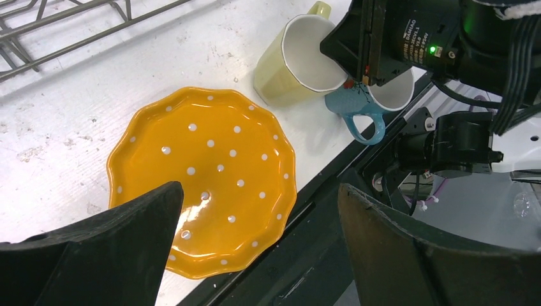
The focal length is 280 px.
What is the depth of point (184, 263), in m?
0.277
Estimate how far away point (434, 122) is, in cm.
51.0
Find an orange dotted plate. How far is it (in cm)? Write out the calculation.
Pixel: (203, 140)
Opposite edges: (142, 109), (270, 245)
Size in pixels = sqrt((270 - 142)^2 + (245 - 109)^2) = 187 px
Actual size ≈ 19.5 cm
Distance from the camera = focal length * actual size / size in pixels = 280 * 19.5 / 187 = 29.2 cm
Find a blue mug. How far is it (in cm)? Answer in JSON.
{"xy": [357, 99], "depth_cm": 34.3}
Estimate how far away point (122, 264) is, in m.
0.089
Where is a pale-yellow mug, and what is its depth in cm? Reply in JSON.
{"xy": [295, 64], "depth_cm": 30.7}
